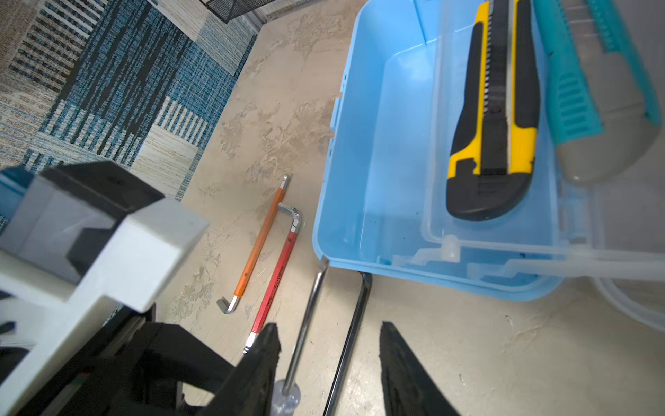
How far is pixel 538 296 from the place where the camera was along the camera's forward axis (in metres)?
0.112

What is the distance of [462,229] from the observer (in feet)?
0.411

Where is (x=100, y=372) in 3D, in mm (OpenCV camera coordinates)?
(-97, 67, 99)

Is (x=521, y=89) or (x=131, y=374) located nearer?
(x=131, y=374)

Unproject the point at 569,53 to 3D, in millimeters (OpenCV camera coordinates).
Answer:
(123, -73, 120)

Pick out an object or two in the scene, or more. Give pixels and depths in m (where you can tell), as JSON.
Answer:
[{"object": "screwdriver shaft", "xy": [306, 324]}, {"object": "orange hex key", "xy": [259, 243], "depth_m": 0.340}, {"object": "yellow-black utility knife", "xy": [493, 107], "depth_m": 0.131}, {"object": "black hex key", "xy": [354, 324], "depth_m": 0.224}]

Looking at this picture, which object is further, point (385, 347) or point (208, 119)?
point (208, 119)

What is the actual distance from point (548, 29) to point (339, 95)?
25.2 cm

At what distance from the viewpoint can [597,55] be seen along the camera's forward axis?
0.115 metres

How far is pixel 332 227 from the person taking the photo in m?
0.212

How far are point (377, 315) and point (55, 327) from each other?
208 millimetres

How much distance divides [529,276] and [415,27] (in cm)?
26.6

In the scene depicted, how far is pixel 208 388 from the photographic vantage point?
0.117m

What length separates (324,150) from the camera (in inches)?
13.10

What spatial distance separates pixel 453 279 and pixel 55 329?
0.545 ft

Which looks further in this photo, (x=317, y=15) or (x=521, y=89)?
(x=317, y=15)

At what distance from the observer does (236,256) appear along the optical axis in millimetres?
375

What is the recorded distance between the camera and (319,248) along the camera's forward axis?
0.190 meters
